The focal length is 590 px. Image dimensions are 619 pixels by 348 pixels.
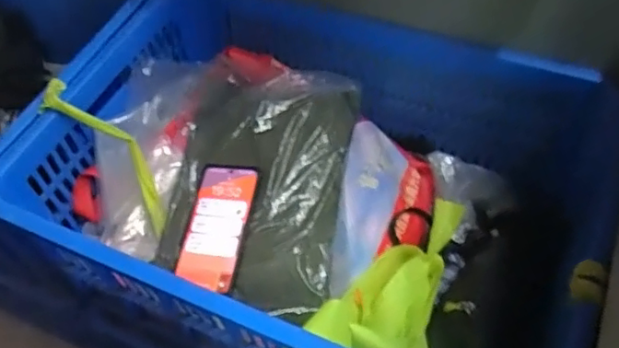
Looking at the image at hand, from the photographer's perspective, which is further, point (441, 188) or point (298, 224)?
point (441, 188)

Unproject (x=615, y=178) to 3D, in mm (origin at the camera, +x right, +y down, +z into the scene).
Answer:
(293, 4, 565)

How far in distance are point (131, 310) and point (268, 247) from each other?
0.669 ft

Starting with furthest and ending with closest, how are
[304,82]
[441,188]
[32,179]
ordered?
[441,188] → [304,82] → [32,179]

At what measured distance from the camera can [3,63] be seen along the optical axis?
0.994 metres

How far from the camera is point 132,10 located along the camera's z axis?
77.6cm

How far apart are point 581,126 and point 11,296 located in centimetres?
86.1

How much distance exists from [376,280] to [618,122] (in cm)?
30.8

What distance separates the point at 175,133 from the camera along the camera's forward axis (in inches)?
31.38

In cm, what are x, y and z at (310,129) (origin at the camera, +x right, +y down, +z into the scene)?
(0.2, -5.5, 73.2)

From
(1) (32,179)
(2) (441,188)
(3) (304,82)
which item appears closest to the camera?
(1) (32,179)

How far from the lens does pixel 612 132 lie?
60.8 centimetres

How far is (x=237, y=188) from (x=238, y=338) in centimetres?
18.5

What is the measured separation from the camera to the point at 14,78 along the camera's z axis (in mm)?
1012

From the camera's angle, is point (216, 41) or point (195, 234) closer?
point (195, 234)

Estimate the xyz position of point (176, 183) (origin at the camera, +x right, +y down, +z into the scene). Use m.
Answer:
(-0.173, 0.013, 0.769)

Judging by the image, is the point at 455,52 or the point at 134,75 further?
the point at 134,75

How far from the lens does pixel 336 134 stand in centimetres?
72.8

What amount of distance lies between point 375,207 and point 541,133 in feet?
0.746

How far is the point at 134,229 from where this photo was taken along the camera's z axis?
76.4cm

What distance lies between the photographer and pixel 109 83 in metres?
0.735

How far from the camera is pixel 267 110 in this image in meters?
0.733

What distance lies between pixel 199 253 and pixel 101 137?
0.643ft
